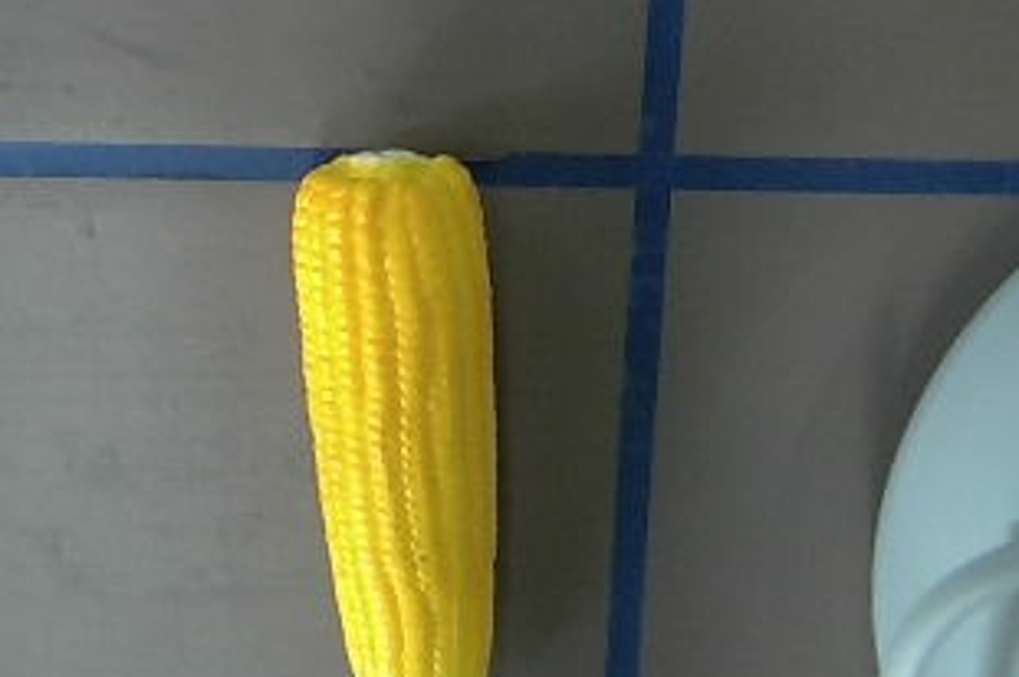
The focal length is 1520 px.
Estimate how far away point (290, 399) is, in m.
0.439
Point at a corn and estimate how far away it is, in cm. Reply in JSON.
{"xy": [396, 303], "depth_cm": 38.5}
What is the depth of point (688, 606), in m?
0.451
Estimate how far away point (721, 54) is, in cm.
41.6
